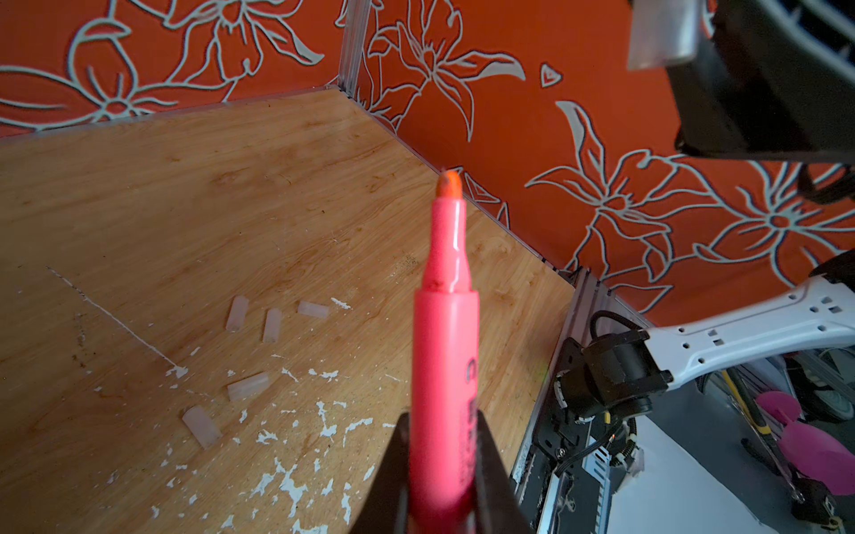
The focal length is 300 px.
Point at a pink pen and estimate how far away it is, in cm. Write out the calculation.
Position in the image: (443, 416)
Endpoints: (413, 351), (477, 353)
Size in pixels = √((477 − 413)² + (353 − 351)²) = 64 px
True size ≈ 1.4 cm
Distance = focal length × true size / size in pixels = 300 × 1.4 / 64 = 6.6 cm
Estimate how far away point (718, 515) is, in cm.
43.9
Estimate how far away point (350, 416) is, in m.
0.335
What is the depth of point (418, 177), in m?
0.647
